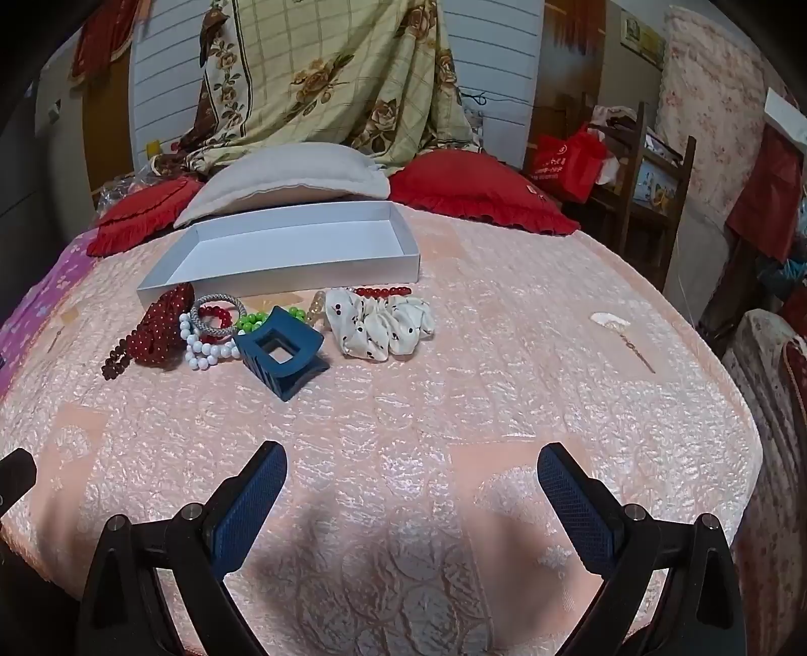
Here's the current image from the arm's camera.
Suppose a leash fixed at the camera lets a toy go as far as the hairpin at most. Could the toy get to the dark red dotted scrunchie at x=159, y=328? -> yes
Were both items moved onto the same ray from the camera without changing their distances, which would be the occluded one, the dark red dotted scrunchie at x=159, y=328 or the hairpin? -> the hairpin
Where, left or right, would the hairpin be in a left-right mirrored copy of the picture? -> left
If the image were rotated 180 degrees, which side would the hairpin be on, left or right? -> left
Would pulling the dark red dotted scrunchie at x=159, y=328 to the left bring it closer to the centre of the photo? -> no
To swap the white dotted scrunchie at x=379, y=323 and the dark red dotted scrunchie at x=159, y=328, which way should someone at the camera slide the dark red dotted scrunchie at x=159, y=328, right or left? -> right
